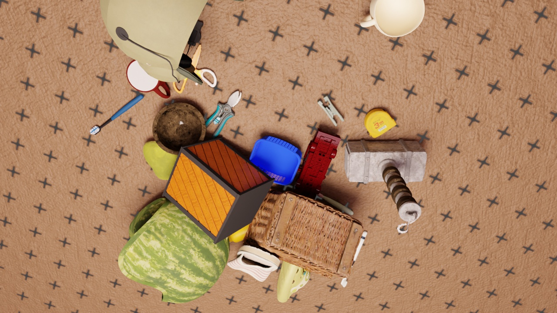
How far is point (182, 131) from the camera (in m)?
0.910
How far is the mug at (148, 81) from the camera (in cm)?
88.5
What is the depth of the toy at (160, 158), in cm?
98.1
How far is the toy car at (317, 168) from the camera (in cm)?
96.0
